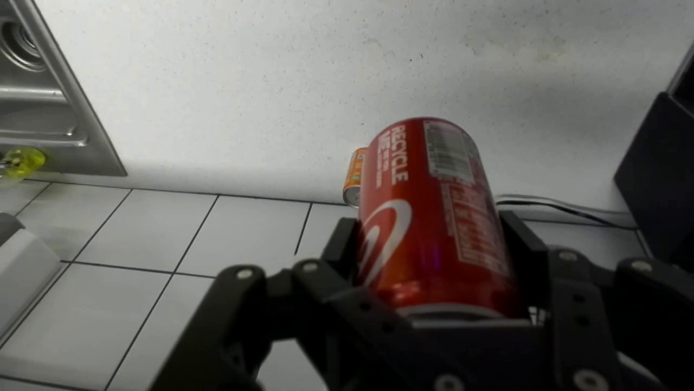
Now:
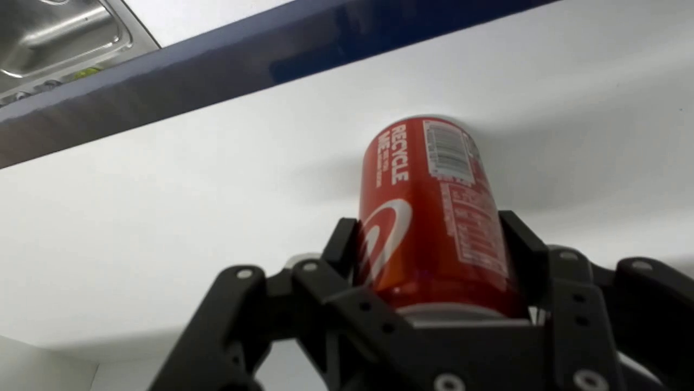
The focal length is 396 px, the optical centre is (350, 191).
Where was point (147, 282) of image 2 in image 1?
out of view
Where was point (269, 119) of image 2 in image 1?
out of view
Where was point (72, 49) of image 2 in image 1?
[22, 120]
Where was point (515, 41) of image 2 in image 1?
out of view
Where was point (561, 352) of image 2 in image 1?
on the gripper
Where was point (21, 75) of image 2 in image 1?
out of view
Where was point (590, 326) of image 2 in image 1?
on the gripper
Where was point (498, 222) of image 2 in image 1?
on the gripper
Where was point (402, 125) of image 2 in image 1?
moved
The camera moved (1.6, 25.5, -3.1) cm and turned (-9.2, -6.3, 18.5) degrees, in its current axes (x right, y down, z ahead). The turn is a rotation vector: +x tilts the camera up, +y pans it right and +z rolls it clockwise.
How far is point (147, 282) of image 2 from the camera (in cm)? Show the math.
Same point in image 1: out of view, so can't triangulate
Depth by eye ≈ 31.1 cm
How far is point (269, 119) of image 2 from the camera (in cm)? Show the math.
Same point in image 1: out of view, so can't triangulate
Depth by eye ≈ 17.9 cm
